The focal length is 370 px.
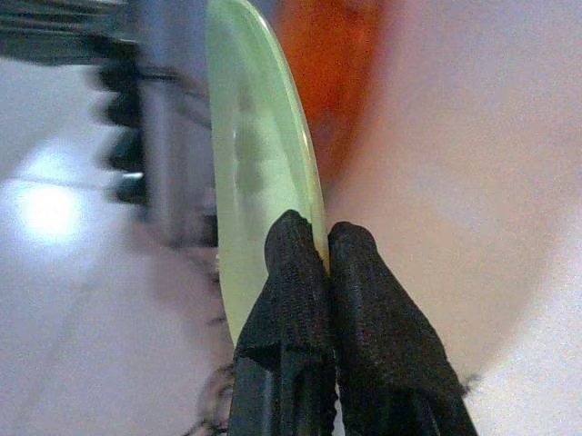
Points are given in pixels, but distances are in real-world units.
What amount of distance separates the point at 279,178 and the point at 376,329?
0.115 metres

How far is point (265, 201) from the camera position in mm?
185

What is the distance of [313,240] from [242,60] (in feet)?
0.395

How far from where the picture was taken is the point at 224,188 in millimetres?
232

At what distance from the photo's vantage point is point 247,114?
0.622 feet

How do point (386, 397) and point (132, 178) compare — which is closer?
point (386, 397)

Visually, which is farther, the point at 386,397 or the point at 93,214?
the point at 93,214

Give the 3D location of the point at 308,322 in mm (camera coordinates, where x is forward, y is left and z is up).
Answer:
(63, -3, -18)

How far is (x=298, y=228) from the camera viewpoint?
0.281ft

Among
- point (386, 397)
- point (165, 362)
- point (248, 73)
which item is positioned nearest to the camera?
point (386, 397)

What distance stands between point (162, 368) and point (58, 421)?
15.4cm

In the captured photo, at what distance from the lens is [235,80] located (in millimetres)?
189

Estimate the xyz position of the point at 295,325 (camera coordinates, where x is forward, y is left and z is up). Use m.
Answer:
(0.062, -0.001, -0.018)

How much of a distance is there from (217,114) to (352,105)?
114 millimetres

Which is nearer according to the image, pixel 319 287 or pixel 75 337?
pixel 319 287

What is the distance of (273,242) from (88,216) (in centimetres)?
85.6

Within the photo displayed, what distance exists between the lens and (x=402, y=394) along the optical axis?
0.056 meters

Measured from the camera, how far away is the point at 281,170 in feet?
0.550

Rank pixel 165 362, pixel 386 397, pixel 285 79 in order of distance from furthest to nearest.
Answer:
pixel 165 362 > pixel 285 79 > pixel 386 397

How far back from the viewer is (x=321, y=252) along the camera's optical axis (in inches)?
3.24

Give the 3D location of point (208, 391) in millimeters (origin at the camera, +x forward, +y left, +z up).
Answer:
(605, 138, -286)

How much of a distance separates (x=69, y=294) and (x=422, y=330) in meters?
0.760

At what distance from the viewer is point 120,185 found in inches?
30.35
